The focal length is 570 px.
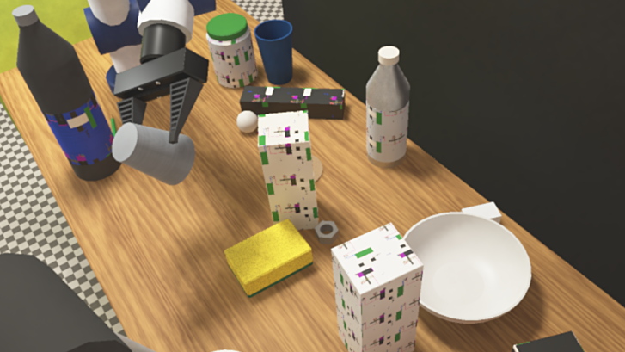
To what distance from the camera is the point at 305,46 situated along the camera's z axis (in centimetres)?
164.9

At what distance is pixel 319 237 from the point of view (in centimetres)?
87.7

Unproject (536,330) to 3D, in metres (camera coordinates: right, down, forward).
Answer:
(0.298, 0.205, 0.761)

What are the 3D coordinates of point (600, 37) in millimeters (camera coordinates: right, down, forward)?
(419, -201, 844)

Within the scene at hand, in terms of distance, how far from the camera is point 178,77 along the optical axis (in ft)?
2.296

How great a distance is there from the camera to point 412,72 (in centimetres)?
127.4

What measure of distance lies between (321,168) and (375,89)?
18.1cm

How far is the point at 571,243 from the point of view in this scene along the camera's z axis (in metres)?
1.100

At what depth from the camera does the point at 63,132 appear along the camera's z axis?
0.939m

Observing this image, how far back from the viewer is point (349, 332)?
0.711 metres

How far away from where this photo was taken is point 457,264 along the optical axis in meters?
0.837

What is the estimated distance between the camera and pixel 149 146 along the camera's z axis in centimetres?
68.1

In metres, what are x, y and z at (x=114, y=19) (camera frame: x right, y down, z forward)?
(-0.364, -0.288, 1.062)

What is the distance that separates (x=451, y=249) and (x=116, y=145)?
49.1 cm

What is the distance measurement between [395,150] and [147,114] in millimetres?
505
